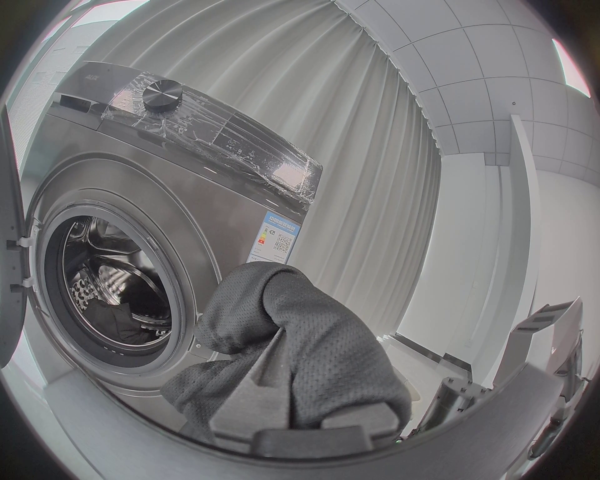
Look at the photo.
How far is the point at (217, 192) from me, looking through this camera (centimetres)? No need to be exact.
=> ~21 centimetres
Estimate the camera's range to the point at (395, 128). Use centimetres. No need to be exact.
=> ~107 centimetres
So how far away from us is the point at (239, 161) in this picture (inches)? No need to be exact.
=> ~8 inches
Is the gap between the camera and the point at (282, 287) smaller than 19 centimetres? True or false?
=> true
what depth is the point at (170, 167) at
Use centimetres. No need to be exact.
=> ~17 centimetres
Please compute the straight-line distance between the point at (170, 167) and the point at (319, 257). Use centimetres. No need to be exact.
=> ~79 centimetres
